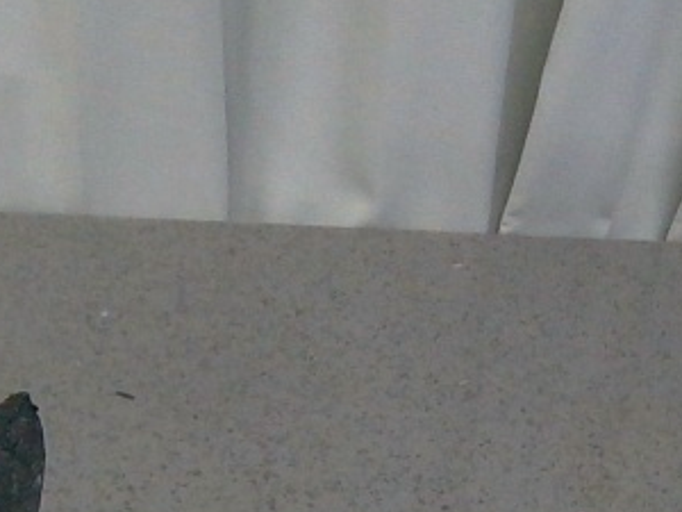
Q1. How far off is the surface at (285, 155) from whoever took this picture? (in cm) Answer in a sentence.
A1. The z-distance from the camera to the surface at (285, 155) is 63.3 cm.

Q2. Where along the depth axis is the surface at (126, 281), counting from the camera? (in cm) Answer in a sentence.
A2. Along the camera's viewing axis, the surface at (126, 281) is 58.9 cm out.

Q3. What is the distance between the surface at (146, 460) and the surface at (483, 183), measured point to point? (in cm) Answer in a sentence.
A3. Going straight from the surface at (146, 460) to the surface at (483, 183) covers 31.1 cm.

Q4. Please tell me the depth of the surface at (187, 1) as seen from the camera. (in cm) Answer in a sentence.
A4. In this image, the depth of the surface at (187, 1) is roughly 56.2 cm.

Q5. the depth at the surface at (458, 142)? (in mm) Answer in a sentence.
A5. The distance between the lens and the surface at (458, 142) is 624 mm.

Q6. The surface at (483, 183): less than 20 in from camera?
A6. no

